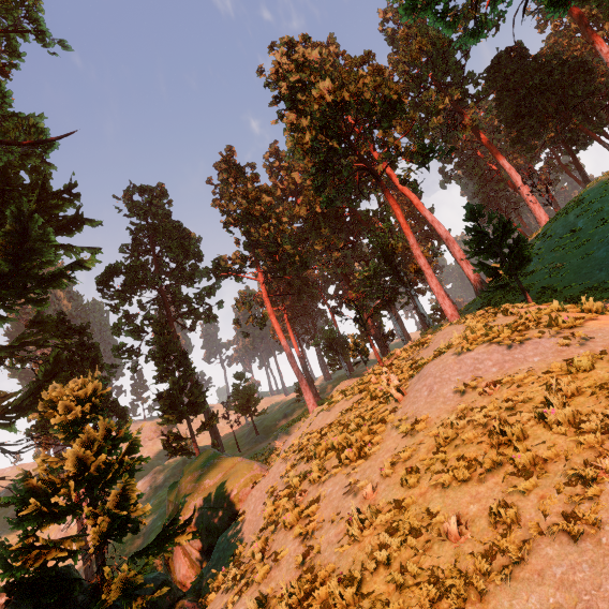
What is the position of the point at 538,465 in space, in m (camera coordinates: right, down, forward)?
(3.48, 2.38, 5.06)

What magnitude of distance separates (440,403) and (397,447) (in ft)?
5.02

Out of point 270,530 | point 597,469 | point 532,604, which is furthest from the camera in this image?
point 270,530

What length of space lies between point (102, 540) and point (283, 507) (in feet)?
17.2

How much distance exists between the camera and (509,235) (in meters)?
16.0

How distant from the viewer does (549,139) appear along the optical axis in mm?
35160

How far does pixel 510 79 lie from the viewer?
135 ft

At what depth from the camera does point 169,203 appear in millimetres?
44967

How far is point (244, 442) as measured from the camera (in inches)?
1950

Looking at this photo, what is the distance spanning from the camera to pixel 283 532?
8.76m

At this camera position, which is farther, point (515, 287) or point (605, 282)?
point (515, 287)

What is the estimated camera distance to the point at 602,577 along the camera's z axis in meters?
3.62

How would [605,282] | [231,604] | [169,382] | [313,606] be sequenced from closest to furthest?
[313,606], [231,604], [605,282], [169,382]

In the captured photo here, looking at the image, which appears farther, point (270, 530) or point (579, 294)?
point (579, 294)

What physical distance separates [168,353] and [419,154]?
26.3 m

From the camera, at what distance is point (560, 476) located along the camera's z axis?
16.0ft

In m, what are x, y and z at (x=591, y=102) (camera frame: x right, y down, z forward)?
(32.71, -23.09, 36.87)

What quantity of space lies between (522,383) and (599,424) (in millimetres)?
2014

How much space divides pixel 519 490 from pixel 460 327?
9662 mm

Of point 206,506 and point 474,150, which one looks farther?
point 474,150

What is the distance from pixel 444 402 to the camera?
836 cm

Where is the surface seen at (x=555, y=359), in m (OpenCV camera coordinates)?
(5.64, 1.22, 7.52)

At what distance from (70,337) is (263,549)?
32957mm
